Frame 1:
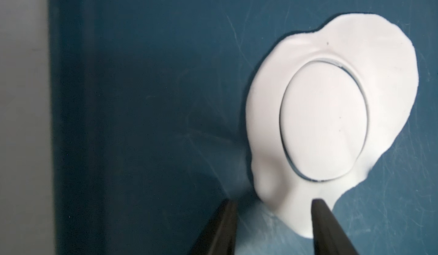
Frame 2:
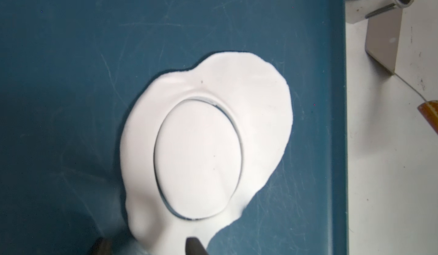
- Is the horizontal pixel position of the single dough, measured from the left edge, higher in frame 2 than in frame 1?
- No
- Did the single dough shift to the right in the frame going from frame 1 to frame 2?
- No
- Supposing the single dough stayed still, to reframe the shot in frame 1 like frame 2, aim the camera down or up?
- Up
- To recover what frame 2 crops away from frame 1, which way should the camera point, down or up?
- Down
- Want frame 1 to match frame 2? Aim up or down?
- Up
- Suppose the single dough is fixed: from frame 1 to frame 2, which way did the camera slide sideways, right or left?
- Right
